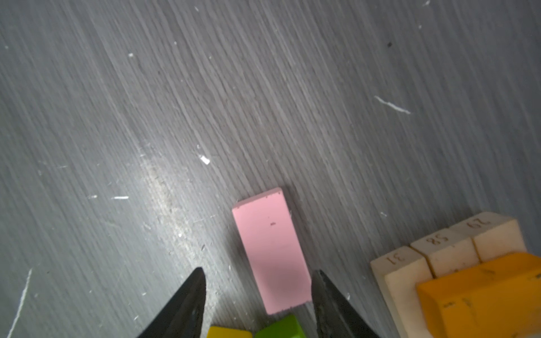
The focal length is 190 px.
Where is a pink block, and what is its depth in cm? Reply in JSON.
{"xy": [271, 248], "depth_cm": 10.2}
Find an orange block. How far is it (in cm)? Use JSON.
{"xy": [483, 298], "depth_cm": 9.0}
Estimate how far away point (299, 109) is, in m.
0.113
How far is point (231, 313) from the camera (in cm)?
12.0
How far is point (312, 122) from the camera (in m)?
0.113
